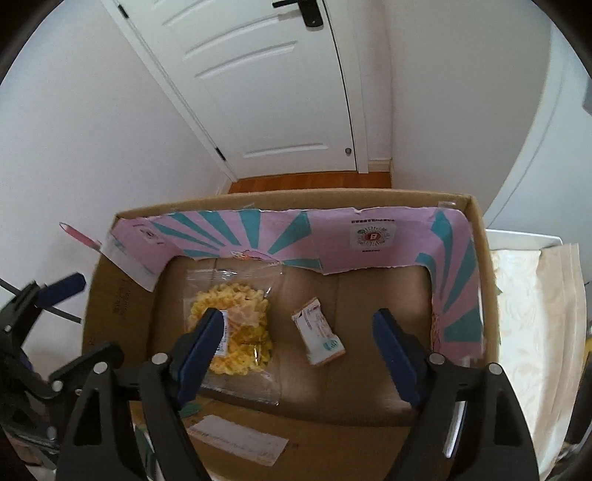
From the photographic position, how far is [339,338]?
17.8cm

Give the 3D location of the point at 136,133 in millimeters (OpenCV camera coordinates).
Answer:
(-684, -513, 687)

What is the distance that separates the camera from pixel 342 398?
6.04 inches

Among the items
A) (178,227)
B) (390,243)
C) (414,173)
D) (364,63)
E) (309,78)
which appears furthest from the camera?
(309,78)

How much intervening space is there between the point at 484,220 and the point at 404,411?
0.202 meters

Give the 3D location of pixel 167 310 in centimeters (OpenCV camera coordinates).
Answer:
(-15.2, 6.9, 23.1)

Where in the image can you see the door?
(266,85)

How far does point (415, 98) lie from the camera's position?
39.2 cm

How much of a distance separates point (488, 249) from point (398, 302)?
0.103 metres

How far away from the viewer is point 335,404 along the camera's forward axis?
0.153 metres

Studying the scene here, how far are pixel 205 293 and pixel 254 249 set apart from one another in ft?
0.222

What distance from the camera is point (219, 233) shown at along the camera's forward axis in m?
0.181

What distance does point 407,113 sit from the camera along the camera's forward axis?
0.514 meters

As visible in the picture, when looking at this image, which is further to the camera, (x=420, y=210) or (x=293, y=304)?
(x=293, y=304)

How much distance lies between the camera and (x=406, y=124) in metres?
0.571

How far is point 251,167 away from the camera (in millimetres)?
1296

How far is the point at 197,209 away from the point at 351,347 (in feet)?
0.535

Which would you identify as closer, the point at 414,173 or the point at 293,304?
the point at 293,304
